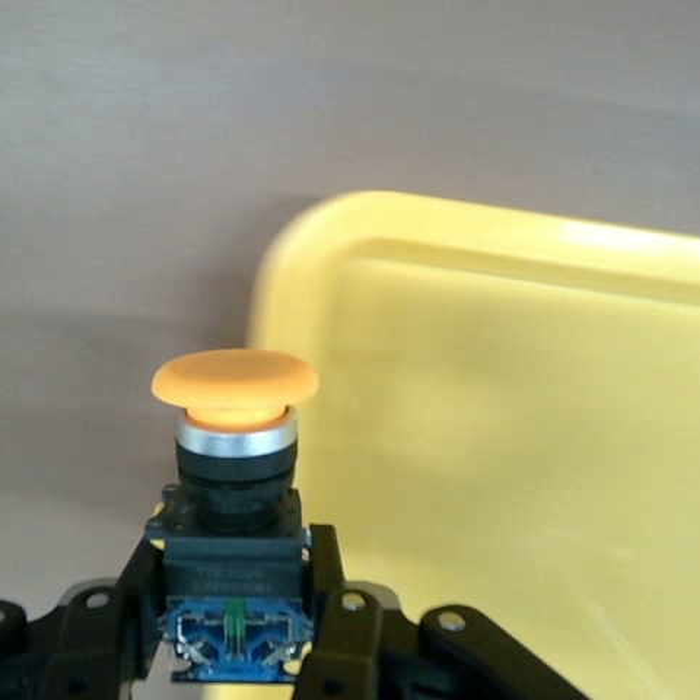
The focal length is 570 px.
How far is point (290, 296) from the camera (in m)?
0.181
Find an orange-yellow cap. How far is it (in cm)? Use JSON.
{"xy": [236, 384], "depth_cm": 13.2}
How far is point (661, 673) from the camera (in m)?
0.262
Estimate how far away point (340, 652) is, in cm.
9.6
